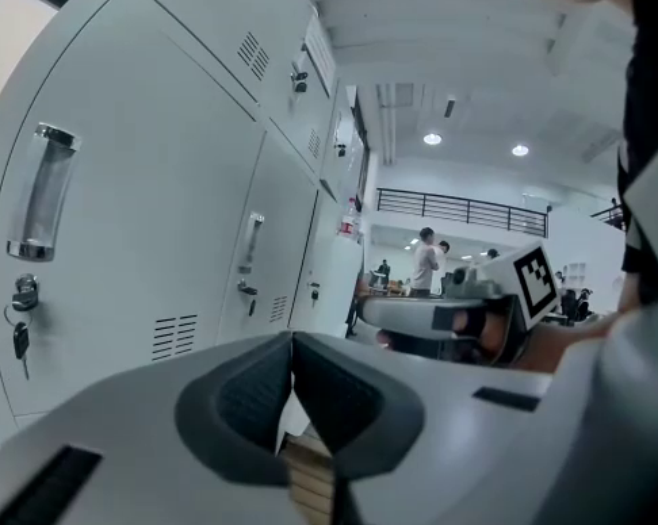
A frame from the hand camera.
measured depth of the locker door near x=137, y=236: 14.8 cm.
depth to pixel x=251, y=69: 21.6 cm.
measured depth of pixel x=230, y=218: 27.3 cm.
